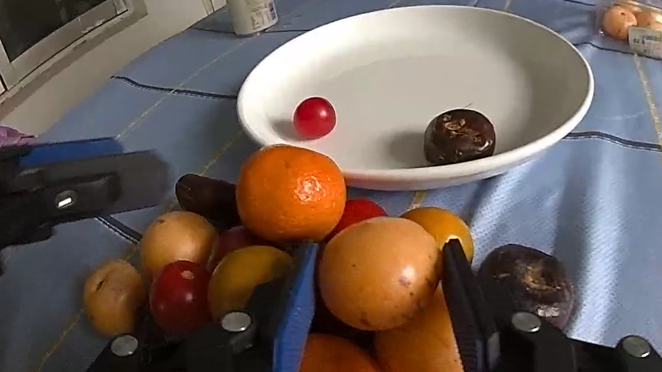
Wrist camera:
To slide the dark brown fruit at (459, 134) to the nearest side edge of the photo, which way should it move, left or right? Right.
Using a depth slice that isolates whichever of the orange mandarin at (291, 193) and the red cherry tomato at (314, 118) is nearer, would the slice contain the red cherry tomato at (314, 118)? No.
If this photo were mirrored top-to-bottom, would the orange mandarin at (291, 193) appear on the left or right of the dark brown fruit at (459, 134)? Left.
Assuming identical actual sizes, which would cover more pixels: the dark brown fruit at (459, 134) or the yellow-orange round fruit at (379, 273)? The yellow-orange round fruit.
